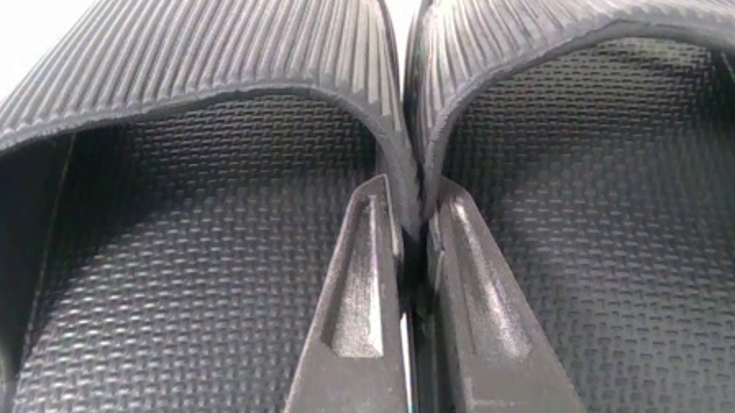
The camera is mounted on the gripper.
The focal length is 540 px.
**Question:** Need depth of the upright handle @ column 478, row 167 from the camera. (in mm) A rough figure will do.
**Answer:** No upright handle in view, so I can't say.

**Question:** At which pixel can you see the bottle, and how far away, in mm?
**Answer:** I can't tell, because I don't see any bottle.

**Question:** Tell me the distance between the camera and pixel column 138, row 304. (in mm) A rough figure will do.
**Answer:** roughly 125 mm

